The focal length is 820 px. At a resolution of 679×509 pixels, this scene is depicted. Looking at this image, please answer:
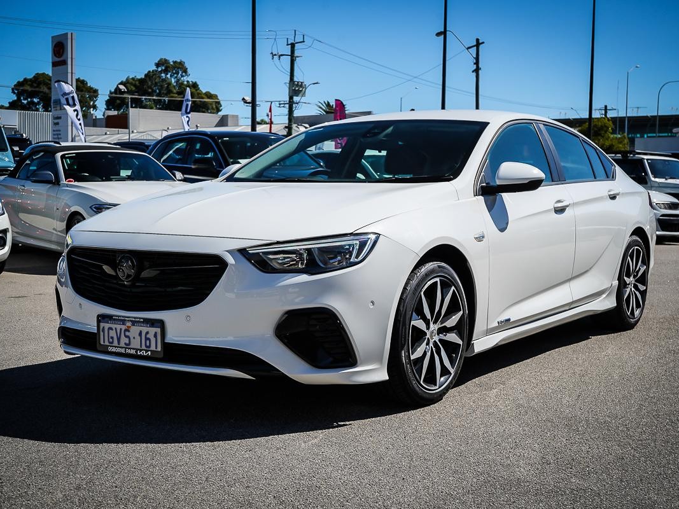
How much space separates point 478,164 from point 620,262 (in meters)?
2.13

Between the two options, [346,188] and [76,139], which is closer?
[346,188]

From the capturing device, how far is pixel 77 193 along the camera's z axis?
34.0 feet

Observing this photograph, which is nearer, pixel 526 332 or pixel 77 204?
pixel 526 332

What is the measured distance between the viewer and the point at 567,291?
5.64 m

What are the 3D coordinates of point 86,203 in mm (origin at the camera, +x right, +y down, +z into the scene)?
(-3122, -625, 10182)

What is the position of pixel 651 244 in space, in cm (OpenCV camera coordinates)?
(266, -8, 705)

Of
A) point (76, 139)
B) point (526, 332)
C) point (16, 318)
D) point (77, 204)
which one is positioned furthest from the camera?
point (76, 139)

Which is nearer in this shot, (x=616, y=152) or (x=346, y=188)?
(x=346, y=188)

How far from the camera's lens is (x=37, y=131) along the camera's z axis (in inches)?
2671

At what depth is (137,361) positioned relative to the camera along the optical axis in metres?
4.08

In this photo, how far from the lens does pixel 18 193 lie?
11.7 m

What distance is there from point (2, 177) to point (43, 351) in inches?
303

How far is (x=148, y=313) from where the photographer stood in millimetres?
4020

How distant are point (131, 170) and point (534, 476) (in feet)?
29.8

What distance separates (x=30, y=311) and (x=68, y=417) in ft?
11.6

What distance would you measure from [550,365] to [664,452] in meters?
1.76

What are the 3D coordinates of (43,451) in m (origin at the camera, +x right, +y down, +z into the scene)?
(-1.31, 0.87, 3.66)

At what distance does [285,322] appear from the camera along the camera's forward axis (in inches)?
150

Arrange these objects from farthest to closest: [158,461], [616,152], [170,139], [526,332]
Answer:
[616,152]
[170,139]
[526,332]
[158,461]

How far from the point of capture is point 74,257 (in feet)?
14.6

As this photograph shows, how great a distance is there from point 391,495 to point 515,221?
227 cm

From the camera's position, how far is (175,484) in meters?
3.30
